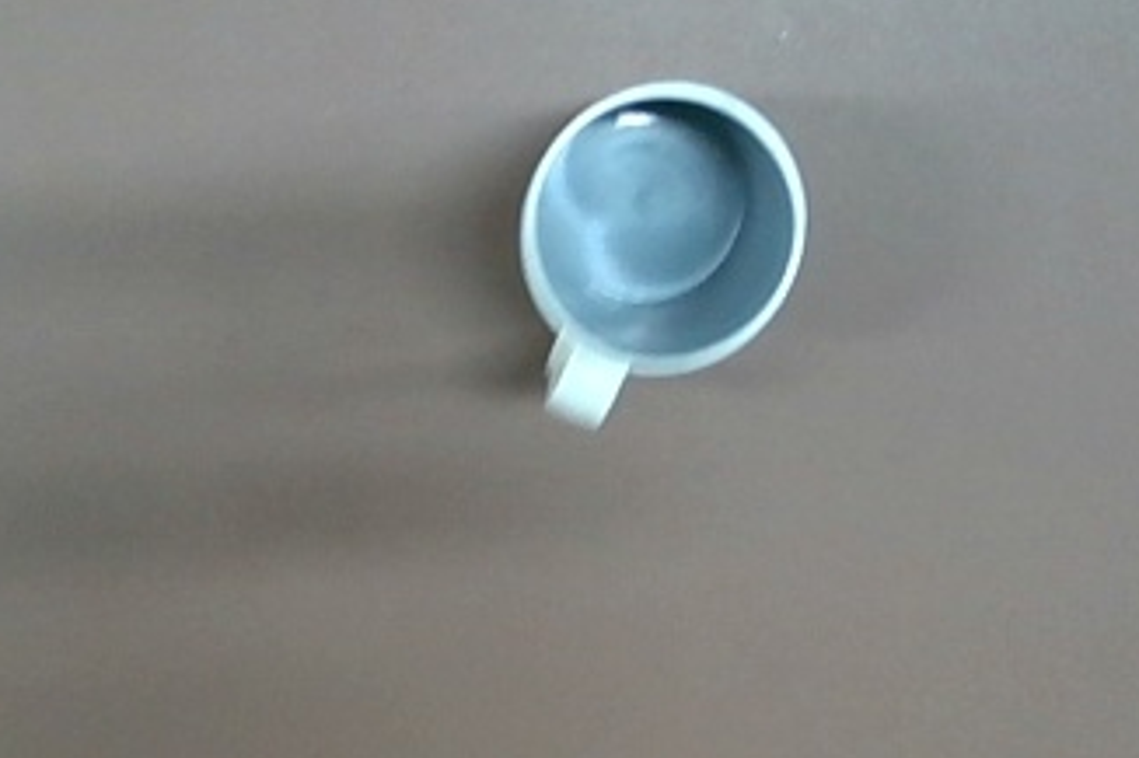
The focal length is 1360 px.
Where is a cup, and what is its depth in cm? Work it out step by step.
Position in the image: (662, 228)
Edge pixels: (533, 298), (792, 159)
Apparent size = sqrt((792 - 533)**2 + (298 - 159)**2) = 294 px
Real size ~ 9.6 cm
Distance from the camera = focal length * real size / apparent size = 1360 * 9.6 / 294 = 44.4 cm
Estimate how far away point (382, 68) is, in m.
0.471
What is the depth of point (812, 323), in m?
0.492
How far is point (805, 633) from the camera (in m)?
0.524
